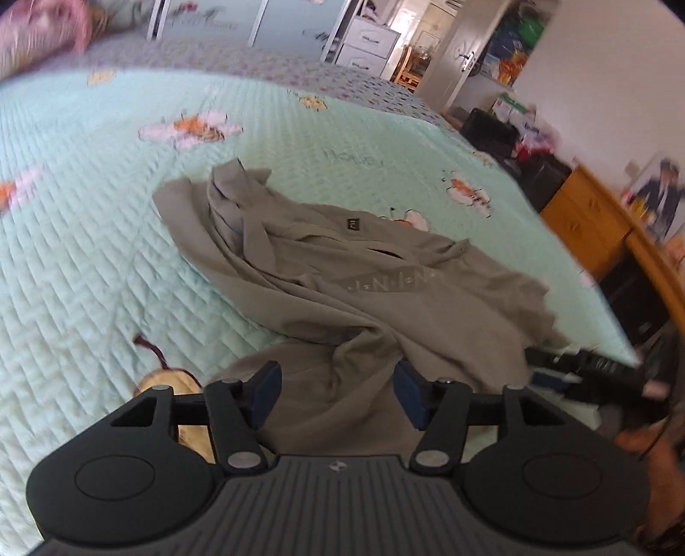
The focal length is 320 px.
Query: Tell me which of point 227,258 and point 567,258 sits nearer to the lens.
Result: point 227,258
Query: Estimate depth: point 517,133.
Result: 156.7 cm
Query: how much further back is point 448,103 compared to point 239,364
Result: 201.8 cm
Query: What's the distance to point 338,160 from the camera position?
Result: 49.2 cm
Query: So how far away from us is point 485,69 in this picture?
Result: 206.9 cm
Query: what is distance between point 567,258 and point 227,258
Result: 73.4 cm
